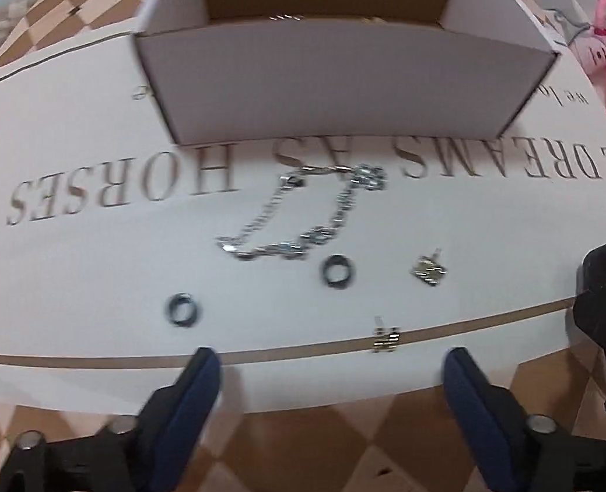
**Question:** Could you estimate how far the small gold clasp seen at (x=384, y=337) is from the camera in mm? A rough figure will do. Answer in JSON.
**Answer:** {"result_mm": 139}

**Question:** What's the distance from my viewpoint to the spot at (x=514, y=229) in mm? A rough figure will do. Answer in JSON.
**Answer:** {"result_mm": 158}

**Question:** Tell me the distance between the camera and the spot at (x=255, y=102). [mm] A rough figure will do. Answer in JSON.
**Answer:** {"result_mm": 148}

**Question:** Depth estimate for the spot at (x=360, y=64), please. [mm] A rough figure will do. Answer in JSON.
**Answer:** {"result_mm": 130}

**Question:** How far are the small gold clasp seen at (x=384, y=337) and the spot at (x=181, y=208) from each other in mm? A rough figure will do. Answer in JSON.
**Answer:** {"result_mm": 106}

